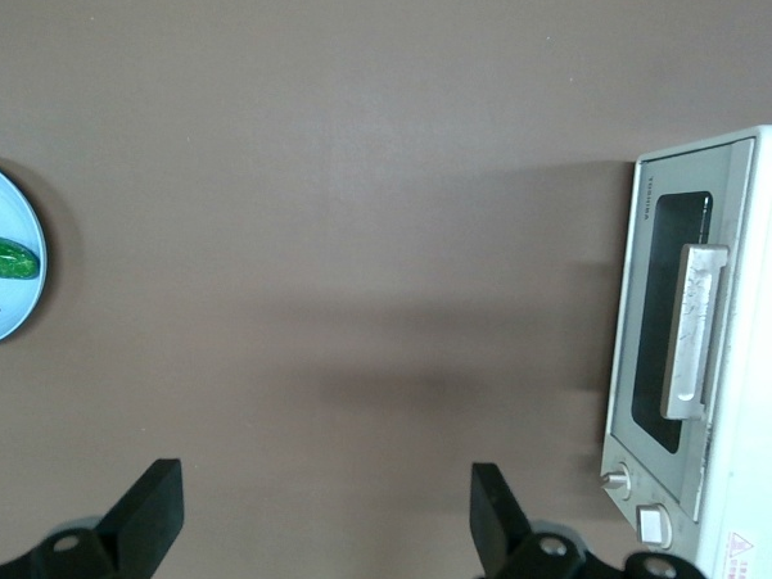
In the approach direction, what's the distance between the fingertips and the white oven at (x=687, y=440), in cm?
approximately 23.8 cm
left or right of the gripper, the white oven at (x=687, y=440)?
right
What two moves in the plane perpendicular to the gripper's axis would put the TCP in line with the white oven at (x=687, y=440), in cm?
right: 27.2 cm; down: 9.9 cm
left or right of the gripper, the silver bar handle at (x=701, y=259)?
right
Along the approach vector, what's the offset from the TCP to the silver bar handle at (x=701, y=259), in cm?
approximately 21.3 cm
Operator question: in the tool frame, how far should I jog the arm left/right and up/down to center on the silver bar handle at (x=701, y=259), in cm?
right: 25.3 cm; up: 5.1 cm
